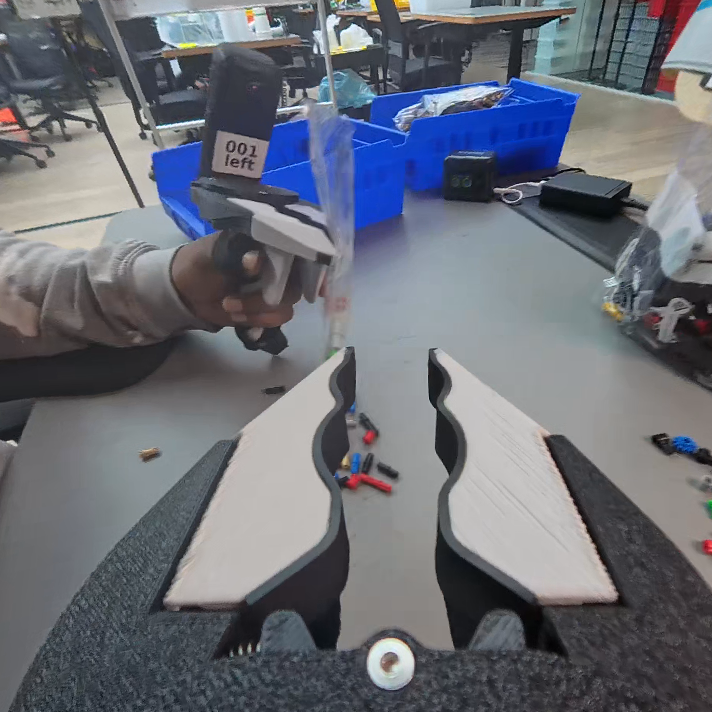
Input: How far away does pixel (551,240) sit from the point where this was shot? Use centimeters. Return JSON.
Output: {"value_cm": 51.8}
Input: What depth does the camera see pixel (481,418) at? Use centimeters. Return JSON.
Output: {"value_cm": 9.7}
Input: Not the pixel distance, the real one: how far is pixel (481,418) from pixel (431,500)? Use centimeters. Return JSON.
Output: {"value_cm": 18.1}
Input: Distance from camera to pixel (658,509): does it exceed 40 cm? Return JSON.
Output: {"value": false}
